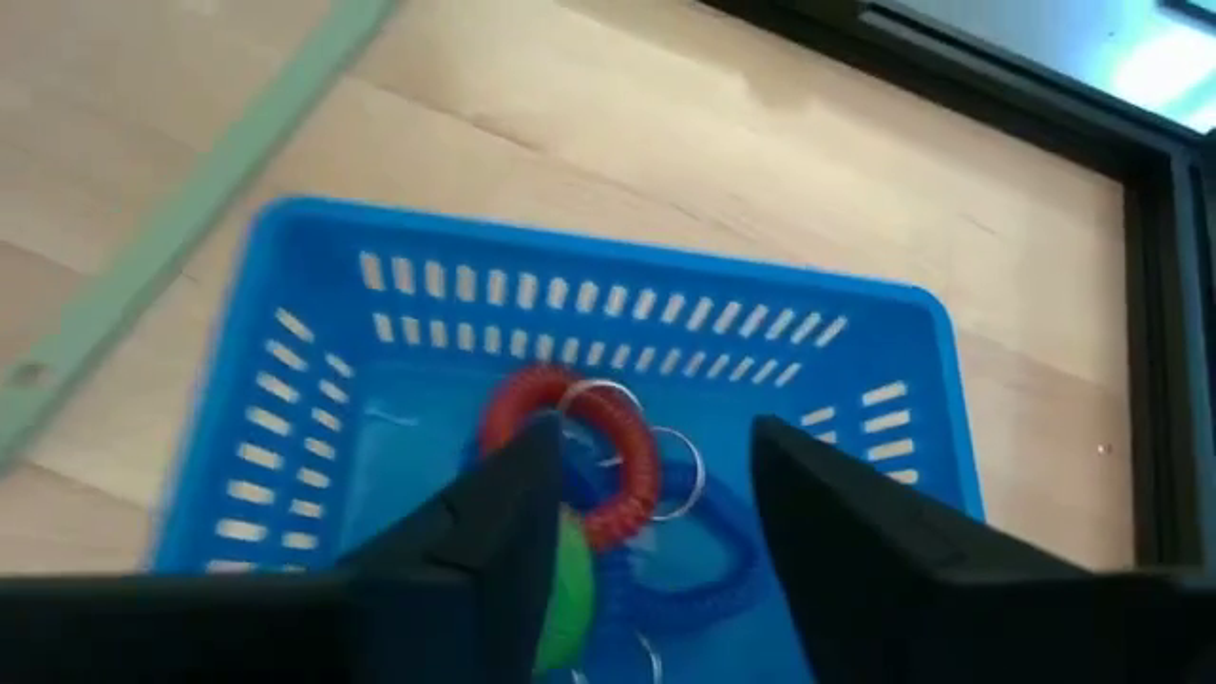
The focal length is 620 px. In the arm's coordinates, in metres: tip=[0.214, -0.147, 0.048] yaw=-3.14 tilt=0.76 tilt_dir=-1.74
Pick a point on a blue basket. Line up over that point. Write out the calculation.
Blue basket: at (342, 361)
Where the gripper would land: (620, 482)
Error right in the image ~ -0.069 m
Error up in the image ~ 0.027 m
Image right, in the arm's axes = (cos(yaw), sin(yaw)) = (cos(-3.14), sin(-3.14)) = (-1.000, -0.002)
Image up, in the arm's axes = (-sin(yaw), cos(yaw)) = (0.002, -1.000)
Move = error right * image right + error up * image up = -0.069 * (-1.000, -0.002) + 0.027 * (0.002, -1.000) = (0.069, -0.027) m
New position = tip + move = (0.214, -0.147) + (0.069, -0.027) = (0.283, -0.174) m
Length of the move = sqrt(0.069**2 + (-0.027)**2) = 0.074 m
Lined up to begin with (within 0.02 m)? 0.074 >= 0.02, so no
